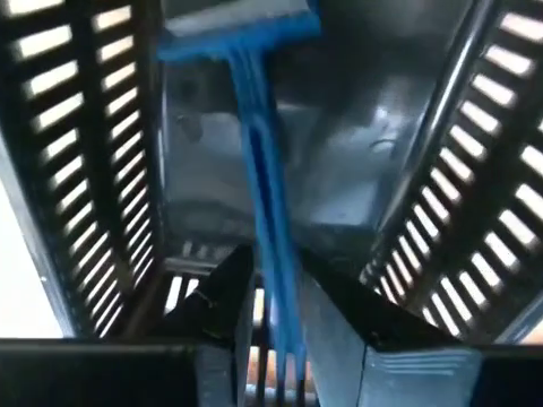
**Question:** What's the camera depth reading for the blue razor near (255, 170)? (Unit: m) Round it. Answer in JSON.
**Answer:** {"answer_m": 0.11}

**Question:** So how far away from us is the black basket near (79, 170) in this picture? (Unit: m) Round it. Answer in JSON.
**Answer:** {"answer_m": 0.08}

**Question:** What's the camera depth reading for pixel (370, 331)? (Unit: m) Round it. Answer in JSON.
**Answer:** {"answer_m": 0.06}

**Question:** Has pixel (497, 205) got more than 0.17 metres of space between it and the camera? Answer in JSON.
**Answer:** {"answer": false}

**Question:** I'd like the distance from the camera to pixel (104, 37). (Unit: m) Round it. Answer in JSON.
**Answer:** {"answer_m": 0.08}

